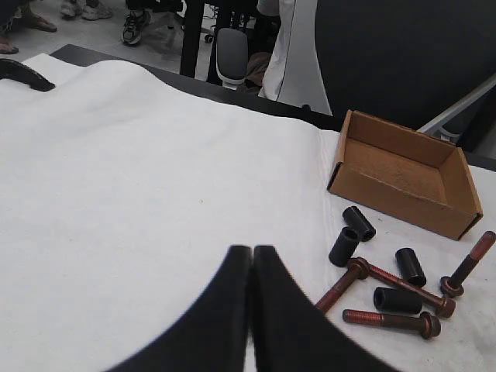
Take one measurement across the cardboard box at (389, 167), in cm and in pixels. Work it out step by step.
Actual size ≈ 15.6 cm
Opposite edges: (337, 148), (479, 201)
Size in pixels = √((479 − 337)² + (201 − 148)²) = 152 px
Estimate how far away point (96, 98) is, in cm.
45.9
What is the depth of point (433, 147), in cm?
51.6
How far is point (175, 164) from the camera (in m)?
0.403
